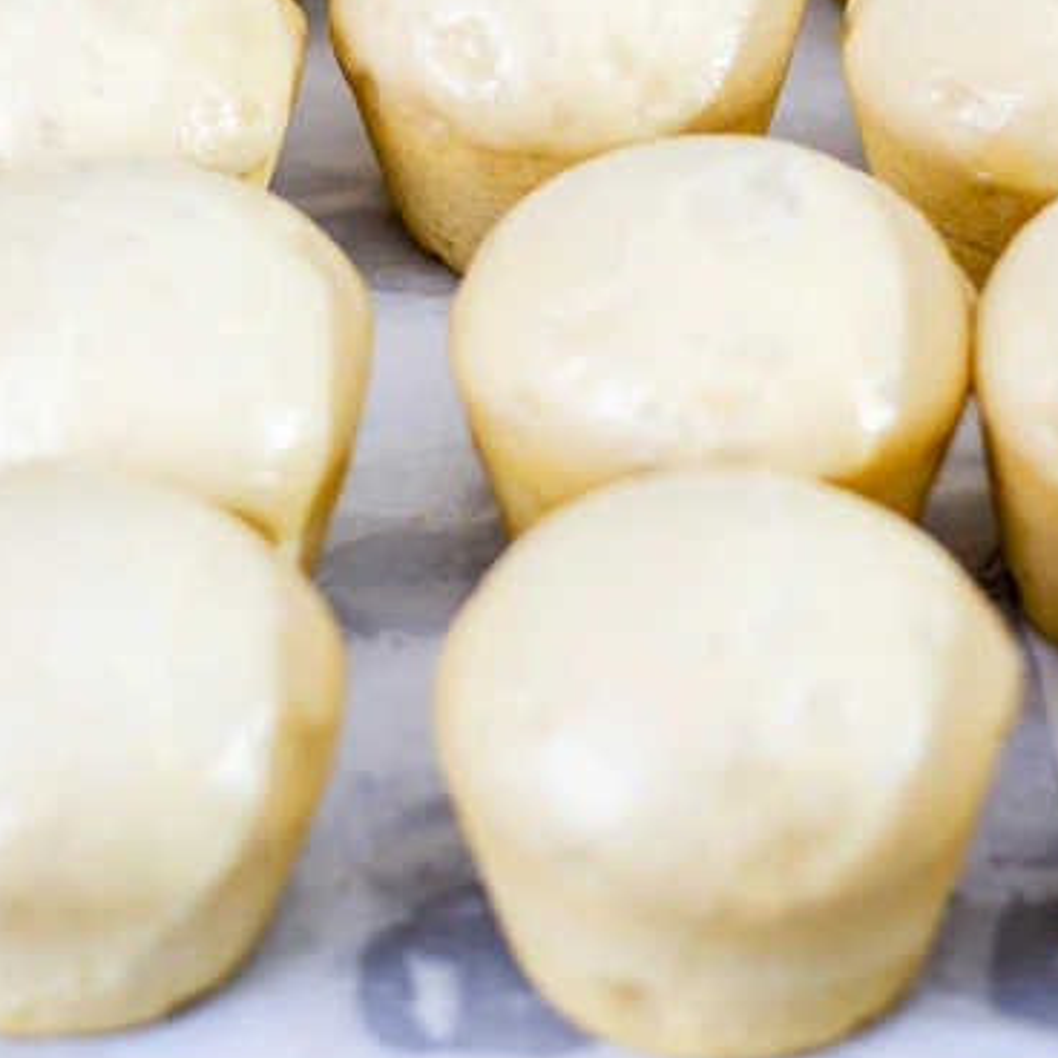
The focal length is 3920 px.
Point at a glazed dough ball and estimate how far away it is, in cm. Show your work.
Position in the image: (723, 754)
Edges: (677, 1053), (769, 472)
Size in pixels = √((769 - 677)² + (1053 - 472)²) = 588 px
Real size ≈ 6.9 cm
Depth = focal length · real size / size in pixels = 3920 · 6.9 / 588 = 46.0 cm
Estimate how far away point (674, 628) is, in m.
0.461
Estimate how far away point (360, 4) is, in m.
0.597
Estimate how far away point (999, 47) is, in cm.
57.0
